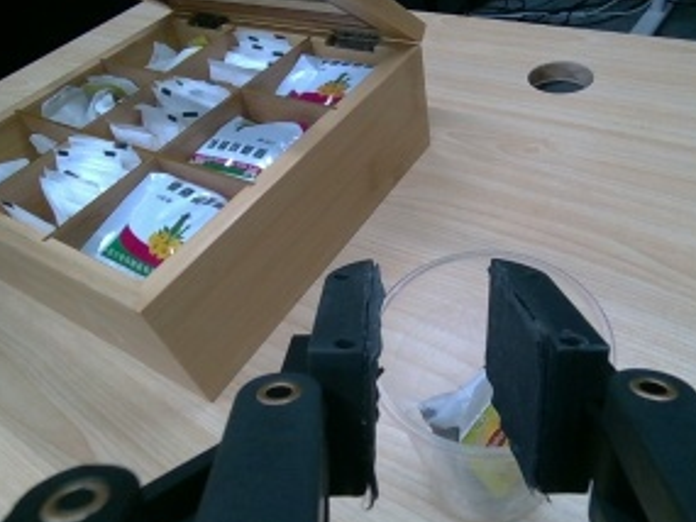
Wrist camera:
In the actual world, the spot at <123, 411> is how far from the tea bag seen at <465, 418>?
18 cm
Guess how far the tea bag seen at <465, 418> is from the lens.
19 cm
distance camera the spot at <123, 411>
27 cm
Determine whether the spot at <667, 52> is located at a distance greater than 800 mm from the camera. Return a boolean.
False
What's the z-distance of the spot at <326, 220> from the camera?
30 cm
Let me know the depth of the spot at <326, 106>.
29 cm
